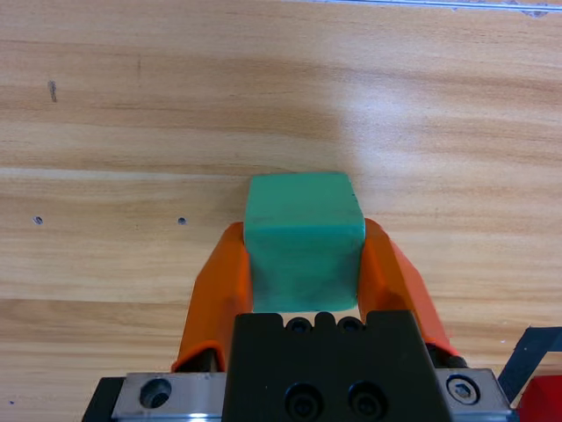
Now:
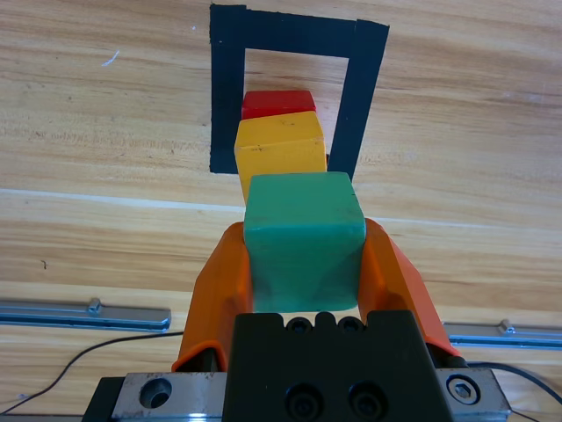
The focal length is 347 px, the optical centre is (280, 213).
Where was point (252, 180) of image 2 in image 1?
moved
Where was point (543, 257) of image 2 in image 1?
out of view
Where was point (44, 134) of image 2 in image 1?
hidden
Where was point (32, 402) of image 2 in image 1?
out of view
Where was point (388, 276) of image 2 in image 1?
on the gripper
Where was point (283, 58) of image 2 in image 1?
out of view
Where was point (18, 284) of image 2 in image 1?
out of view
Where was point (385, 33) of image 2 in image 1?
out of view
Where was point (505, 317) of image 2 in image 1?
out of view
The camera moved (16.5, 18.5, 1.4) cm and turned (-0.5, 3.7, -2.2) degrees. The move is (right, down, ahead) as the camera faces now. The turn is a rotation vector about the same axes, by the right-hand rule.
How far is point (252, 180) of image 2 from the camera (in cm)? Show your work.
In image 1: it moved, so can't triangulate
Estimated depth ≈ 13.7 cm
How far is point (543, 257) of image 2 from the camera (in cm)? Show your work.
In image 1: out of view, so can't triangulate
Estimated depth ≈ 29.6 cm
